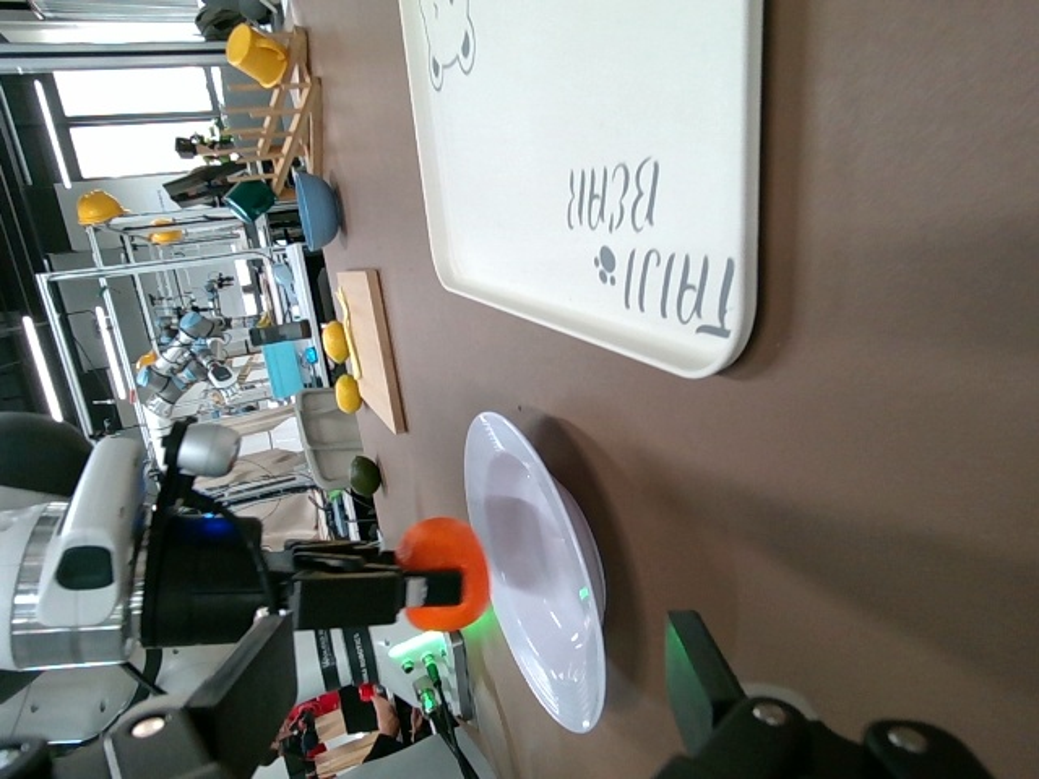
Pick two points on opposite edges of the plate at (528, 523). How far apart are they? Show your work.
Real span ≈ 20.2 cm
Opposite edges: (502, 418), (586, 731)
Span in pixels = sqrt((586 - 502)^2 + (731 - 418)^2) = 324 px
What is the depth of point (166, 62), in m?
1.257
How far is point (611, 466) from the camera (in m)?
0.358
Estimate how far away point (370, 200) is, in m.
0.822
